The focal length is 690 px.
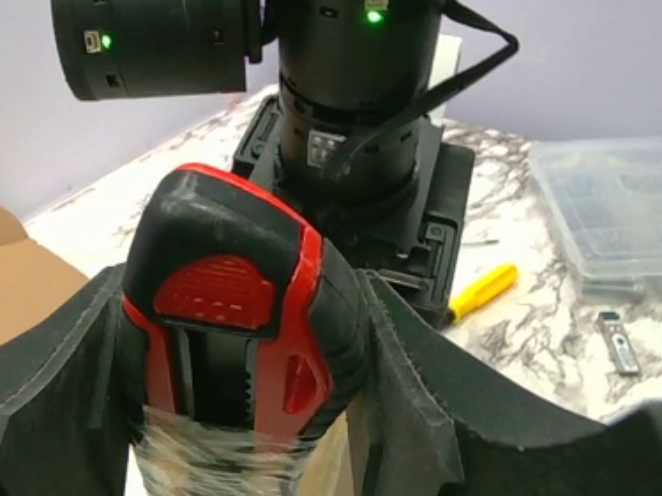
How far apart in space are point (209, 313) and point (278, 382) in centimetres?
1.7

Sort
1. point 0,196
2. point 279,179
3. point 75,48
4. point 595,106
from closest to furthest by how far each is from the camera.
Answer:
point 75,48, point 279,179, point 0,196, point 595,106

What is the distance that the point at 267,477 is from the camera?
5.21 inches

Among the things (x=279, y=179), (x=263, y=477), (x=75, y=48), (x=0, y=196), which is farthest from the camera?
(x=0, y=196)

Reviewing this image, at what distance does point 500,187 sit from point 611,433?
0.716 metres

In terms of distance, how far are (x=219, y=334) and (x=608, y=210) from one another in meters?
0.578

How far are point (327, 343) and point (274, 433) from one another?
26 millimetres

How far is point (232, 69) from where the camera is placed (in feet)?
0.722

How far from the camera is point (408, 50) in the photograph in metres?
0.224

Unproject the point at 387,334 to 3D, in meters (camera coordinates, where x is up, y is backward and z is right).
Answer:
(-0.013, -0.105, 0.008)

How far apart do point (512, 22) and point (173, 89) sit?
646 millimetres

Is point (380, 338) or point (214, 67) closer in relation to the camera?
point (380, 338)

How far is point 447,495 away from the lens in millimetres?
65

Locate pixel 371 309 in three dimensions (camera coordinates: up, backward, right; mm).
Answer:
(-10, -117, 7)

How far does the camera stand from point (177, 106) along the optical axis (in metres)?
0.885

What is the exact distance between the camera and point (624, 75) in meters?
0.739

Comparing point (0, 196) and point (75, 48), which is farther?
point (0, 196)

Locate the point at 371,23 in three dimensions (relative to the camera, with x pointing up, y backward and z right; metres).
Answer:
(0.070, -0.212, 0.012)

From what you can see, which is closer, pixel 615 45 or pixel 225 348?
pixel 225 348

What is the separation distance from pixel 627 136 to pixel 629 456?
31.65 inches

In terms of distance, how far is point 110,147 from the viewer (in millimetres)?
820

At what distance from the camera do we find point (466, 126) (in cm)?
85.6

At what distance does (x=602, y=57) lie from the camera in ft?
2.436
